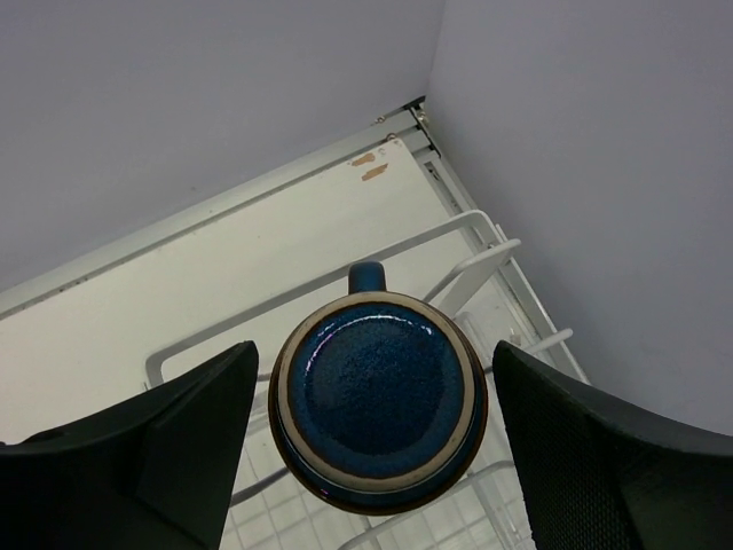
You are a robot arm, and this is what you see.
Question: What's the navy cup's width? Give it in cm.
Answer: 5.7

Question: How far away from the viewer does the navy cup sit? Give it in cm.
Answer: 11.4

